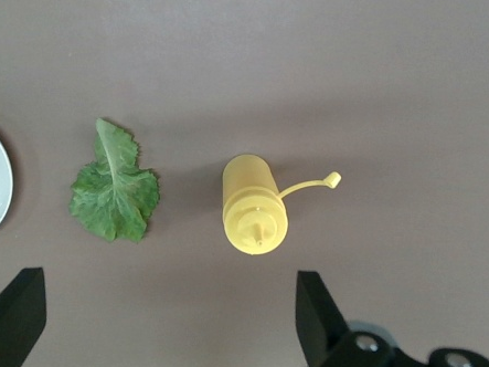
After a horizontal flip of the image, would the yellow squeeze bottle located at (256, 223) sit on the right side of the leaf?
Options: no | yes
no
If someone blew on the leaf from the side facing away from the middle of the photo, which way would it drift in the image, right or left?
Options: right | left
right
